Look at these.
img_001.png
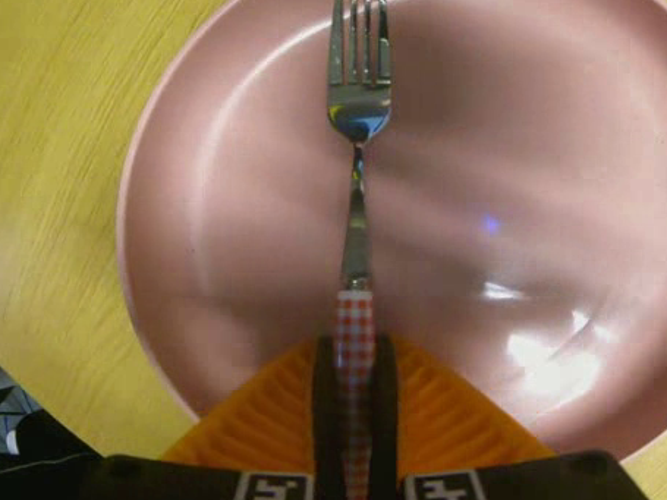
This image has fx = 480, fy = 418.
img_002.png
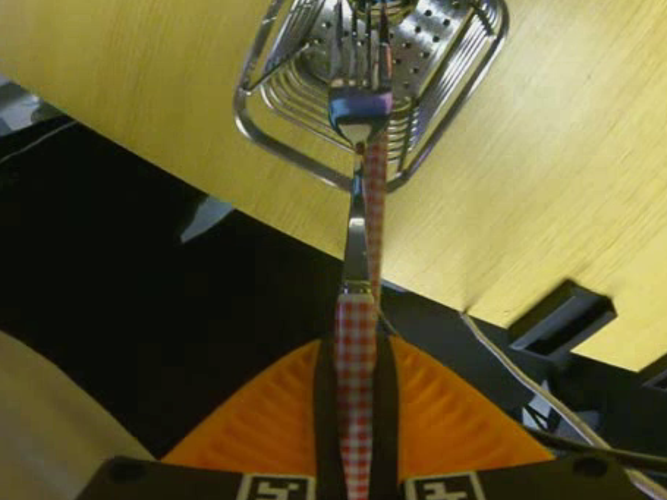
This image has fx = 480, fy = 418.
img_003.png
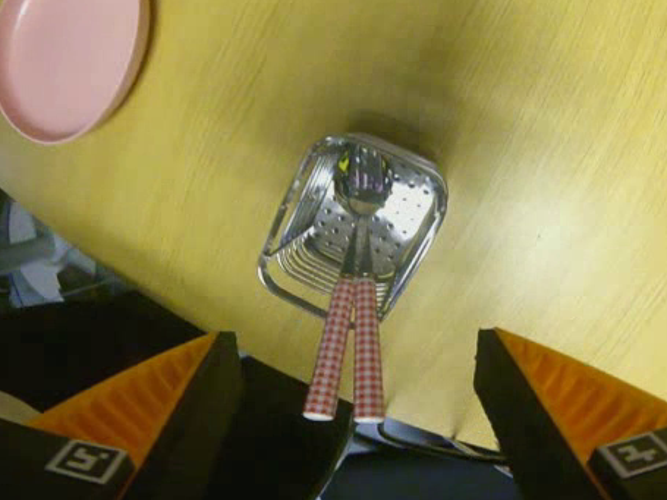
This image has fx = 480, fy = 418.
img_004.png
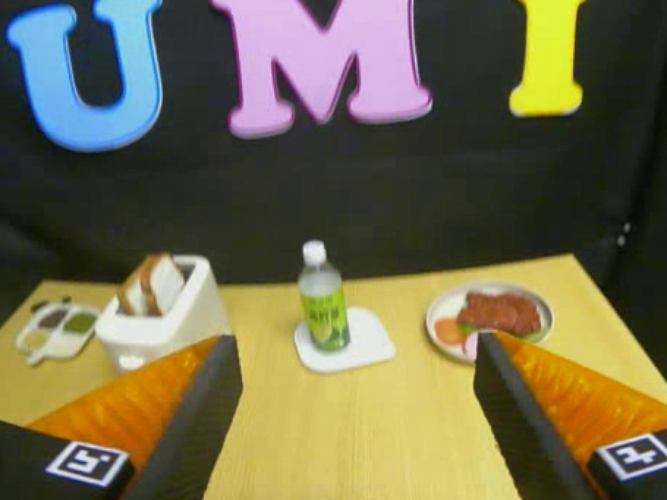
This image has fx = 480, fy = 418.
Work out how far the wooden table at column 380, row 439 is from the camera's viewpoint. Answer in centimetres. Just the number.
58.3
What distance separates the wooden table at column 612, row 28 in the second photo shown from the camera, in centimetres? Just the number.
19.8
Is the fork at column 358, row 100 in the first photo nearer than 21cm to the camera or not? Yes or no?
yes
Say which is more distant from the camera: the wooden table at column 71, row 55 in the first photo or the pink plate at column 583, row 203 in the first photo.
wooden table
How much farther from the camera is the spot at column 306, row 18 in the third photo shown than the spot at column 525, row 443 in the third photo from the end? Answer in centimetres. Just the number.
21.8
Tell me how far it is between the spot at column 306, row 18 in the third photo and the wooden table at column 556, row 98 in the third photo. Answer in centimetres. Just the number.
18.8
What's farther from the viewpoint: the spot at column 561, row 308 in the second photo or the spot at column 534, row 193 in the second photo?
spot at column 561, row 308 in the second photo
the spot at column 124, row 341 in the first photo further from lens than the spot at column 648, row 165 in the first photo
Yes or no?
yes
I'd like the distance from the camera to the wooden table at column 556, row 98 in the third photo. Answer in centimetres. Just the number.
27.9
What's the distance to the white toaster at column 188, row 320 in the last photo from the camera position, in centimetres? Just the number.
64.1
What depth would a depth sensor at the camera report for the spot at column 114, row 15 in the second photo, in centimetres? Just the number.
25.9
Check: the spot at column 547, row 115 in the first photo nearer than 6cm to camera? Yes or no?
no
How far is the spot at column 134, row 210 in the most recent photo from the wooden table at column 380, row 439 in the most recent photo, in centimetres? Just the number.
65.9
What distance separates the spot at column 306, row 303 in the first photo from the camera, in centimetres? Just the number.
16.1
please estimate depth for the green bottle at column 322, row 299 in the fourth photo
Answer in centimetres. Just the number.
66.5
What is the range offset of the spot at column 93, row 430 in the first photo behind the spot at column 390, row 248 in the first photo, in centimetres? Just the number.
4.5
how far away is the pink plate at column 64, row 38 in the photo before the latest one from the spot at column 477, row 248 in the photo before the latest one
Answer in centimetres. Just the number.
41.3
